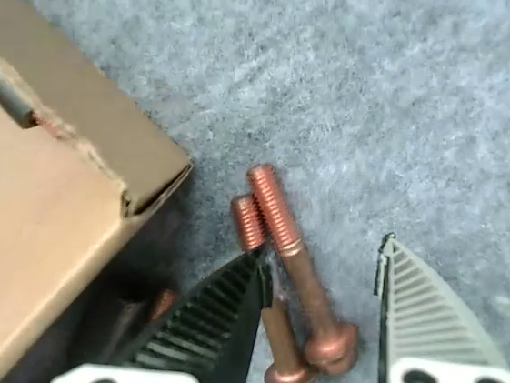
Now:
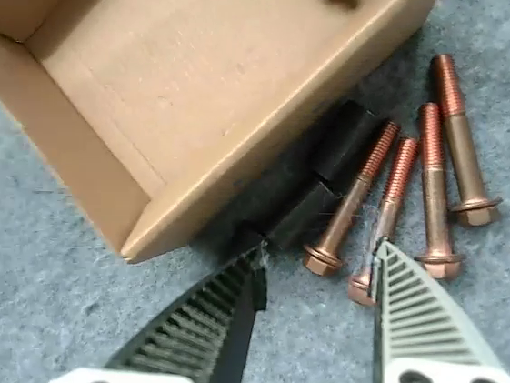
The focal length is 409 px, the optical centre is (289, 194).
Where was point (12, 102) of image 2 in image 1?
out of view
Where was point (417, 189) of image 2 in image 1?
hidden
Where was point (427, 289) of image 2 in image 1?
on the gripper
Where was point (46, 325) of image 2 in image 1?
out of view
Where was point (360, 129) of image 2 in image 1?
[130, 313]
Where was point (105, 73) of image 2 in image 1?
out of view
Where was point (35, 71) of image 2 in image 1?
out of view
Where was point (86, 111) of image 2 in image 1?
out of view
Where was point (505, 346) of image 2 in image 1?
out of view
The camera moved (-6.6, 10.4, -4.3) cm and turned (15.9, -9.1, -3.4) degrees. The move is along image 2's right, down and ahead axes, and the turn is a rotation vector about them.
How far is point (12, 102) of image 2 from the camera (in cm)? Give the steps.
Match in image 1: out of view, so can't triangulate
Depth by eye ≈ 17.5 cm
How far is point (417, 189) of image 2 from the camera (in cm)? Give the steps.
Match in image 1: hidden, so can't triangulate
Depth by eye ≈ 18.1 cm
